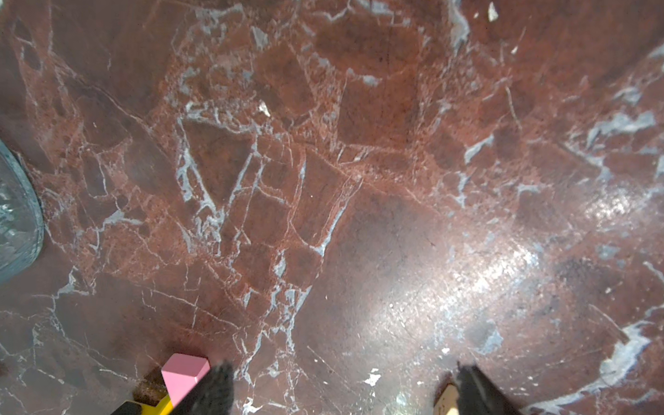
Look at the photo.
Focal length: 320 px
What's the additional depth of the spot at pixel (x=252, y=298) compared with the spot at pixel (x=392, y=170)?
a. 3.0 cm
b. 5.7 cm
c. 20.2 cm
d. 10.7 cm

b

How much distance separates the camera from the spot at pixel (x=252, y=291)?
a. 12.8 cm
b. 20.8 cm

b

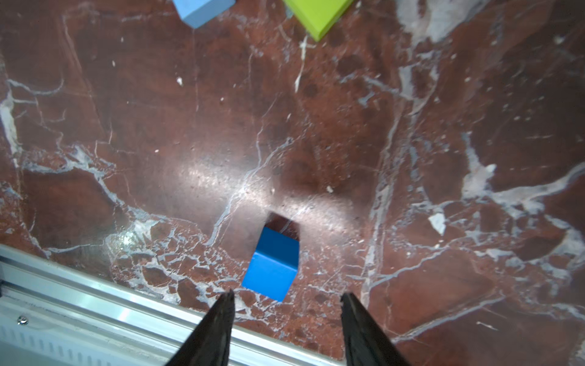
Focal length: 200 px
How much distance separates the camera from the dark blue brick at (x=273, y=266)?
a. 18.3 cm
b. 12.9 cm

b

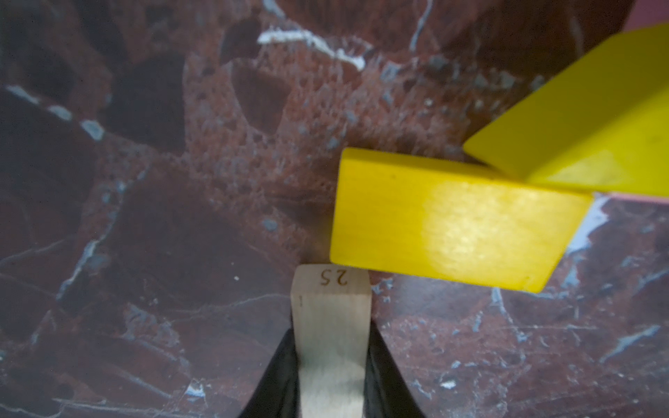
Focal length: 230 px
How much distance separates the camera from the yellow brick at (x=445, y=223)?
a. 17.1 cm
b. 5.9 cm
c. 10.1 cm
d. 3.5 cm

b

